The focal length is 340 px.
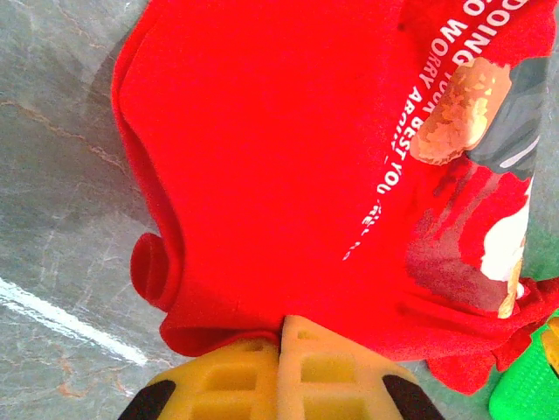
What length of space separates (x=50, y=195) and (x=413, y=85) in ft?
0.58

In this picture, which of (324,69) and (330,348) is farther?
(324,69)

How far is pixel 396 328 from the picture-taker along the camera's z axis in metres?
0.24

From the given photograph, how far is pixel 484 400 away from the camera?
0.50 metres

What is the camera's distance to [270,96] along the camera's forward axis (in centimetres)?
14.4

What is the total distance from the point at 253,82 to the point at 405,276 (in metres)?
0.17

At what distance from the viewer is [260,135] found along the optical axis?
0.14 m

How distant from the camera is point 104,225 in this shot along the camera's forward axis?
0.14 m

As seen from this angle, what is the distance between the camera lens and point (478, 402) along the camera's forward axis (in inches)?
19.20

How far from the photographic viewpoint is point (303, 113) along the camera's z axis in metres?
0.15

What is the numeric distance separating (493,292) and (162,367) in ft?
0.81

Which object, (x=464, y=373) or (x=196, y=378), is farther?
(x=464, y=373)

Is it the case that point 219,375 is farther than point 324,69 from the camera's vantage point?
No

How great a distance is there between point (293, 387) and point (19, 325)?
133mm

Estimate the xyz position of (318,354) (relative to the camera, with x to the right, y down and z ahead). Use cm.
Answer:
(0.9, 3.0, 7.2)

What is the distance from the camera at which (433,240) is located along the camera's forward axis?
224mm

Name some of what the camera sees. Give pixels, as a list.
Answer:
- red tee (263, 157)

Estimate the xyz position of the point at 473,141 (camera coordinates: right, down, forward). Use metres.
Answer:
(0.103, -0.036, 0.178)
